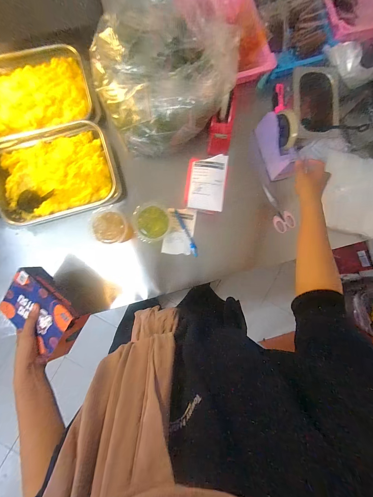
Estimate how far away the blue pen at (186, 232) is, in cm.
59.5
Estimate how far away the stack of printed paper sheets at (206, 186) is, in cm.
49.2
